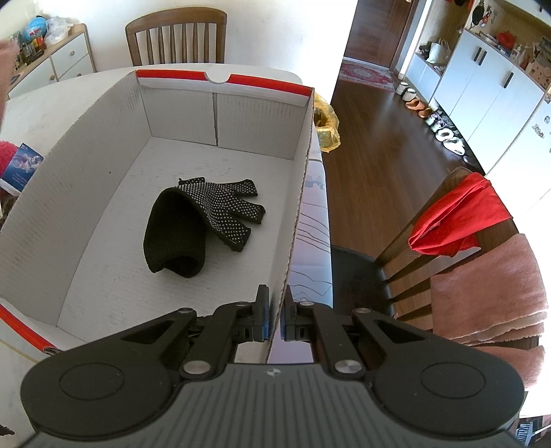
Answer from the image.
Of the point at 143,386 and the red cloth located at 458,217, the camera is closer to the point at 143,386.
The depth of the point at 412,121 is 88.3 in.
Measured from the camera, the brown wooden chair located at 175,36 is 29.8 in away.
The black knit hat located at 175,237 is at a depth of 8.4 in.
